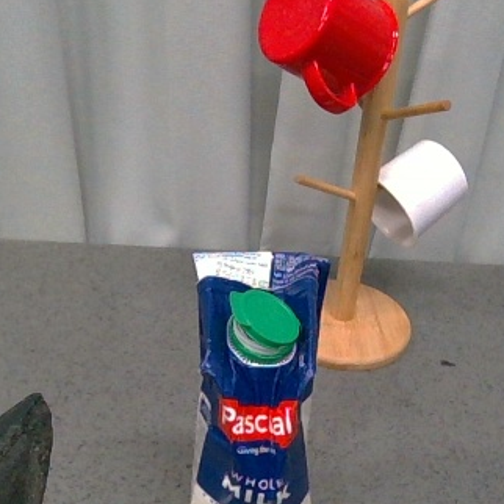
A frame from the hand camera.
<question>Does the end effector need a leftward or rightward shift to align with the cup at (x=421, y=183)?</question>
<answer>right</answer>
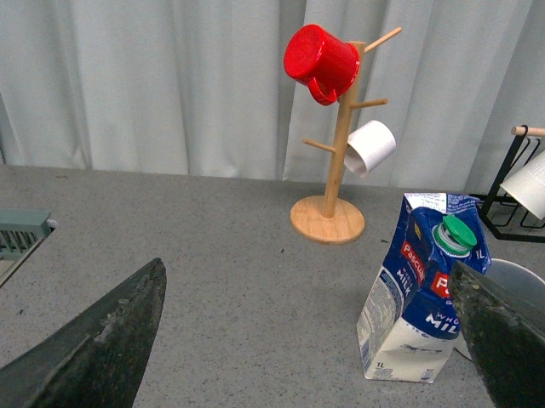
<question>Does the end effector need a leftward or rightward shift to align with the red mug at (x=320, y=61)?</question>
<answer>right</answer>
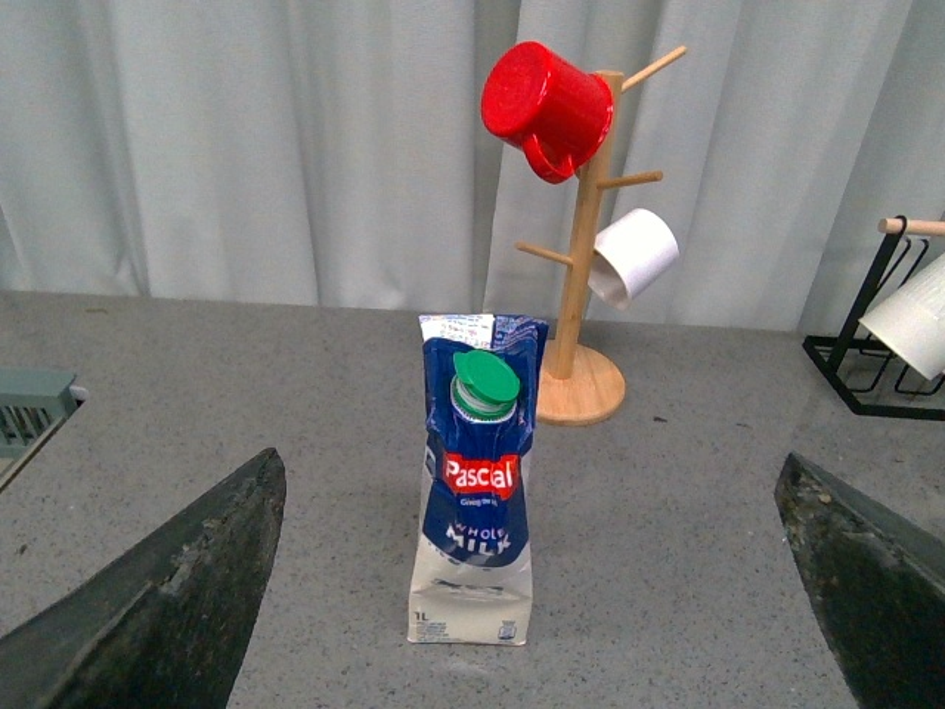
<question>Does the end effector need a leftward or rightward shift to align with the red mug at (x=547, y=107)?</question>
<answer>right</answer>
